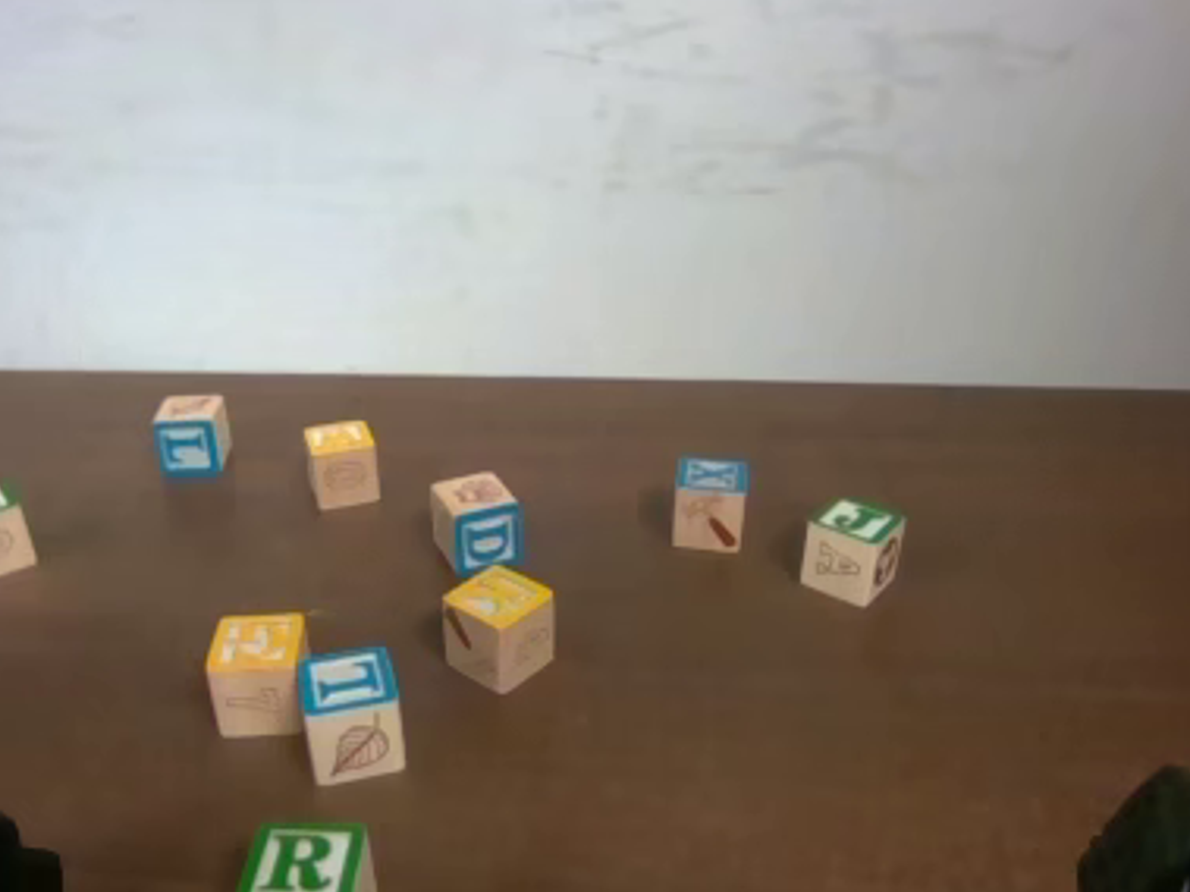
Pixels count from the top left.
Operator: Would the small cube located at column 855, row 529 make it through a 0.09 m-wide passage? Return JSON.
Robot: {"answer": true}
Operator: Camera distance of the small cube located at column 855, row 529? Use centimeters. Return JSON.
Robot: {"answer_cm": 41.3}
